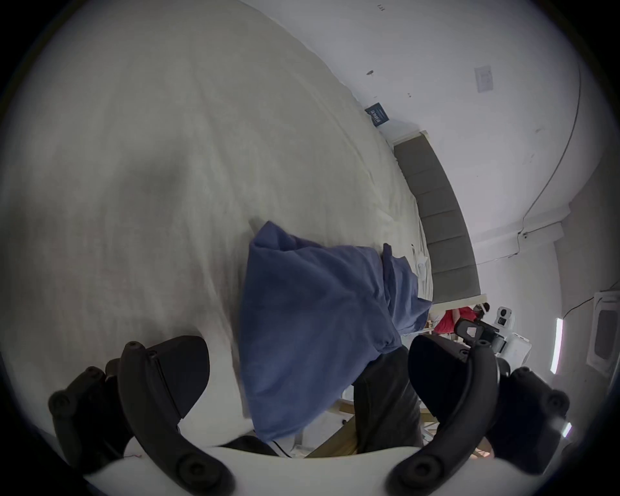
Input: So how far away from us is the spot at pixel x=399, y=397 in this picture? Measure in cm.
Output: ~29.5 centimeters.
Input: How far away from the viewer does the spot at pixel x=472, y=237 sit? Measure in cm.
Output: ~103.7 centimeters.
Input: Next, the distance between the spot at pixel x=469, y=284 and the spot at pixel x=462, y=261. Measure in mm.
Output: ~133 millimeters.
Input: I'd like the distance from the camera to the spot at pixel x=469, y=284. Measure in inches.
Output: ~28.5 inches.
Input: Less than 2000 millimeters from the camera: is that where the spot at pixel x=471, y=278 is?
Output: Yes.
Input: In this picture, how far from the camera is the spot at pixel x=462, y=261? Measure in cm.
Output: ~76.9 centimeters.
